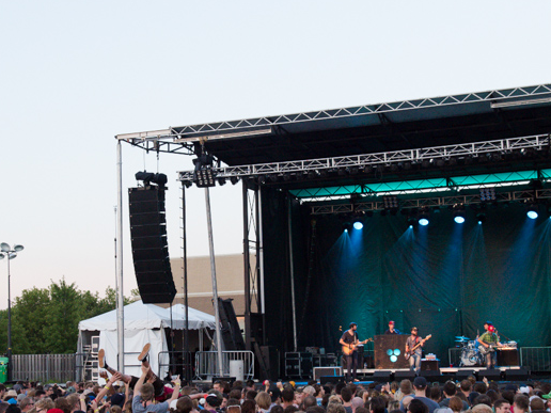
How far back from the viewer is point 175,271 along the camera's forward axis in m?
42.4

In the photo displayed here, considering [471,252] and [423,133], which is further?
[471,252]

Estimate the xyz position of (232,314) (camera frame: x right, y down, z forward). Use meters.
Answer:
(-1.21, 3.02, 22.80)

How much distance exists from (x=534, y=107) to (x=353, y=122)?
4.05m

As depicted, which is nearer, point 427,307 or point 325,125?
point 325,125

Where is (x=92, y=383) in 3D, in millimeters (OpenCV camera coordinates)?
(-3387, 3279, 14867)

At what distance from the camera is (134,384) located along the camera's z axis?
1095cm

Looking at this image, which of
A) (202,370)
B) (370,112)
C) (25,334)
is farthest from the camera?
(25,334)

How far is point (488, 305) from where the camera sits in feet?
82.1

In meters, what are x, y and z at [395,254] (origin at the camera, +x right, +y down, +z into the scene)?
(3.75, 1.52, 26.02)

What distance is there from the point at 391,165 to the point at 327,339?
675 centimetres

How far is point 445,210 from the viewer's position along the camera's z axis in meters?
25.7

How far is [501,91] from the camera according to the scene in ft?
58.7

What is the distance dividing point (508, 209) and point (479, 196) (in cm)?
230

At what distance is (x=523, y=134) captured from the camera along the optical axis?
2201 cm

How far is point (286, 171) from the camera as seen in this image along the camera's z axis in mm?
20779

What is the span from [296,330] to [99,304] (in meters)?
37.6

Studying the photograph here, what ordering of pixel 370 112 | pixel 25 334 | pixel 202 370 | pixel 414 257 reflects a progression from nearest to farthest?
pixel 370 112, pixel 202 370, pixel 414 257, pixel 25 334

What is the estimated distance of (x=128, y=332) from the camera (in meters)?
24.2

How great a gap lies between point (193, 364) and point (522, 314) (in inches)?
392

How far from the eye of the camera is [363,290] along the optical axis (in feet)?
85.7

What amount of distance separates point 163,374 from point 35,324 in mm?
33195

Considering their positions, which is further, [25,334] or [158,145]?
[25,334]
